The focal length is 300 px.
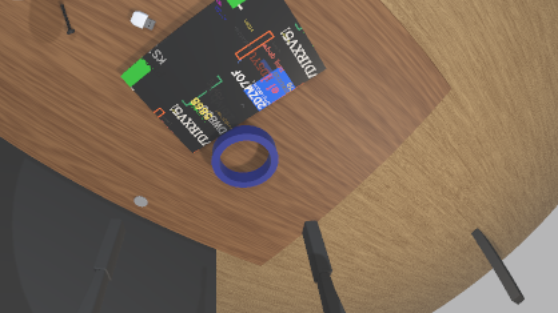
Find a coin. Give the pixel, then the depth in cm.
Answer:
(140, 201), 48.4 cm

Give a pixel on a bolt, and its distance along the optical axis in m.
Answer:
[66, 17], 0.285 m

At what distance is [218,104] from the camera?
1.296 ft

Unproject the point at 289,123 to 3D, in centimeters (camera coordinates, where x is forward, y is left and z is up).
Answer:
(44.2, -1.5, 4.8)

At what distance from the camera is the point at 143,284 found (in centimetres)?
60.5

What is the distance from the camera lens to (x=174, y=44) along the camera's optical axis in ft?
1.10

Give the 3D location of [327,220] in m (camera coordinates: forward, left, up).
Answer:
(1.952, -0.325, -0.418)

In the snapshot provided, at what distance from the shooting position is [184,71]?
359mm

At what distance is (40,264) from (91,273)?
0.373ft

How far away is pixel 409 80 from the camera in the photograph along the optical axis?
0.43m

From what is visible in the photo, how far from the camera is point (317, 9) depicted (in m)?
0.35

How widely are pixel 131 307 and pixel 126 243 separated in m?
0.17

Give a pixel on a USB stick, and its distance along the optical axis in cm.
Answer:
(142, 20), 31.2 cm

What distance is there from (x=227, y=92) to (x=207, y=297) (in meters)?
0.56

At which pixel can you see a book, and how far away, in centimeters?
(226, 63), 36.4 centimeters

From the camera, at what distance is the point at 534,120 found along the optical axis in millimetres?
1837

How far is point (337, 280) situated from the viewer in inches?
97.05
